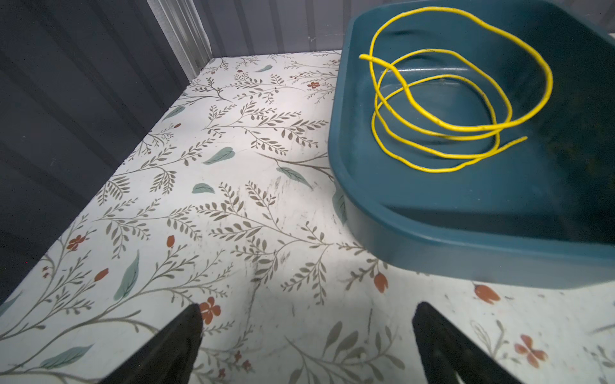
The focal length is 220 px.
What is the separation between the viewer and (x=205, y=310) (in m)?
0.134

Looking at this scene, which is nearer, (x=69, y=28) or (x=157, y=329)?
(x=157, y=329)

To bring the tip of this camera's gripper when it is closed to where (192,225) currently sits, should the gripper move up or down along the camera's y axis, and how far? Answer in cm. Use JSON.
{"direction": "up", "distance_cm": 2.6}

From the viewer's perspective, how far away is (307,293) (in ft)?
0.436

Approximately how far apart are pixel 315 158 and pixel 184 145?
147mm

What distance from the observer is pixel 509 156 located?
0.169 meters

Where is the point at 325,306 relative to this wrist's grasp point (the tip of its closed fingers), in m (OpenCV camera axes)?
(0.011, 0.012, 0.033)

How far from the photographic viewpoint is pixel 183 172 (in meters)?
0.208

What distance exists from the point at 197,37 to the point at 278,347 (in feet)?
1.479

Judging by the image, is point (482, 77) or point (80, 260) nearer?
point (80, 260)

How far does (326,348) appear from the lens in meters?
0.116

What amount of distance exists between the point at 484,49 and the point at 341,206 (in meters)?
0.203

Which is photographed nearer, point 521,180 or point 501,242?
point 501,242

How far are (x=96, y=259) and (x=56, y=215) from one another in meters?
0.112

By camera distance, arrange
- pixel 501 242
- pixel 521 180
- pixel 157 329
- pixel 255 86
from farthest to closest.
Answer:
1. pixel 255 86
2. pixel 521 180
3. pixel 157 329
4. pixel 501 242

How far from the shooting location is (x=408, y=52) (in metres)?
0.235

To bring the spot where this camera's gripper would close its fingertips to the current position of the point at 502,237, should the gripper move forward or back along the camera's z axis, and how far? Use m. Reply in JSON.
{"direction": "back", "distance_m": 0.022}

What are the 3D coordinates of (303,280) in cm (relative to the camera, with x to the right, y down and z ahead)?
(-0.3, 5.3, 13.7)

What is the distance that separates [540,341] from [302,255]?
0.129m

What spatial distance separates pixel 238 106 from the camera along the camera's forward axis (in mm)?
263

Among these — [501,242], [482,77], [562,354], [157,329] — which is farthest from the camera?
[482,77]

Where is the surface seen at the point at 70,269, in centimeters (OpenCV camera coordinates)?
(-17.8, 5.5, 16.2)

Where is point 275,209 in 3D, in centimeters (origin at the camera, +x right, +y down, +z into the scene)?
(-2.5, 1.2, 17.0)

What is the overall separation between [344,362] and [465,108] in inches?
8.89

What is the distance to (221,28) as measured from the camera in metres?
0.372

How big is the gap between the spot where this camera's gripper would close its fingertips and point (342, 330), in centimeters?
3.9

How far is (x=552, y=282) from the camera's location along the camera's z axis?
10.0cm
